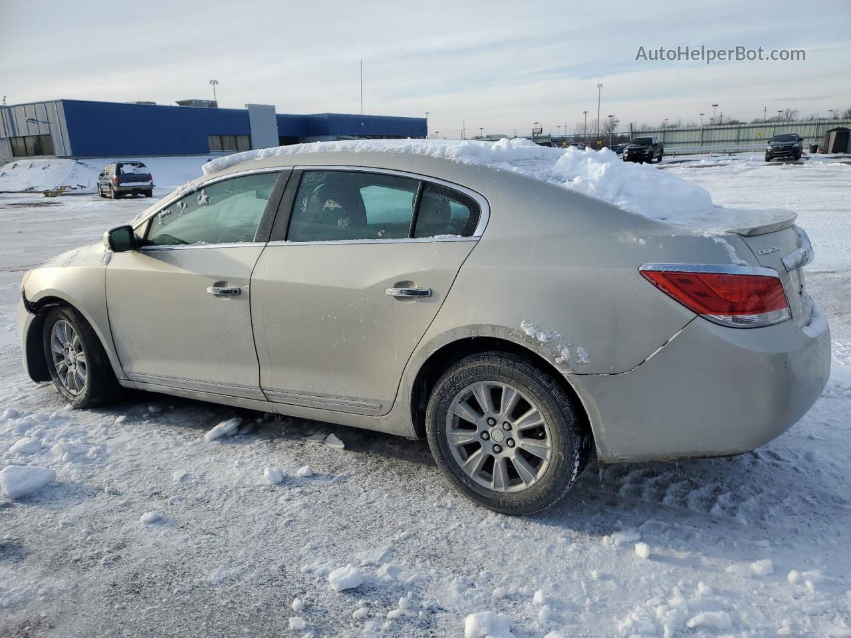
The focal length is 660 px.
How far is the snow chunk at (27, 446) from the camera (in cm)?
389.6
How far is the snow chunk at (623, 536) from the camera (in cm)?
286.1
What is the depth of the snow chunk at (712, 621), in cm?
231.4
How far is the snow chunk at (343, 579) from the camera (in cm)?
261.5
